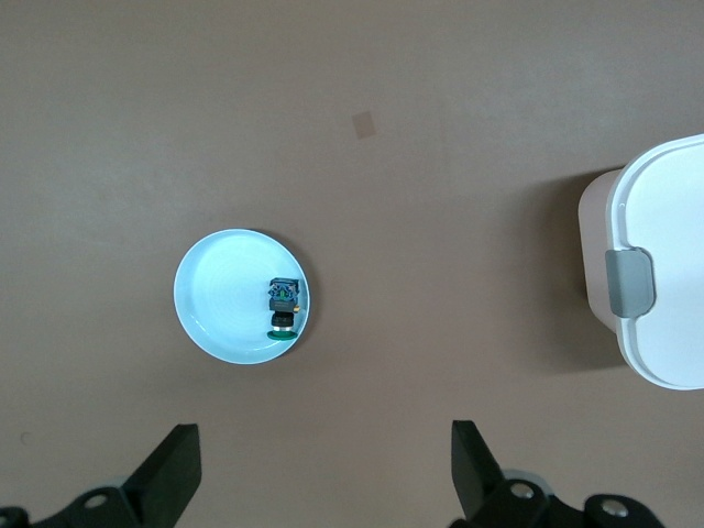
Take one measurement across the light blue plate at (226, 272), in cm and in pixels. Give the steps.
Real size: about 18.4 cm
Opposite edges: (241, 229), (241, 363)
Size in pixels = 363 - 229 = 134 px
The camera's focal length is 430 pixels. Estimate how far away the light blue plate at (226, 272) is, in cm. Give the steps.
Depth = focal length * real size / size in pixels = 430 * 18.4 / 134 = 59.0 cm
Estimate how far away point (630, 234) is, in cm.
38.2
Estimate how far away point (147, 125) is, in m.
0.554
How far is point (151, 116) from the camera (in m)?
0.552
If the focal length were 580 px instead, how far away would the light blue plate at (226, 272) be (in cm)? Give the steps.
Depth = focal length * real size / size in pixels = 580 * 18.4 / 134 = 79.6 cm
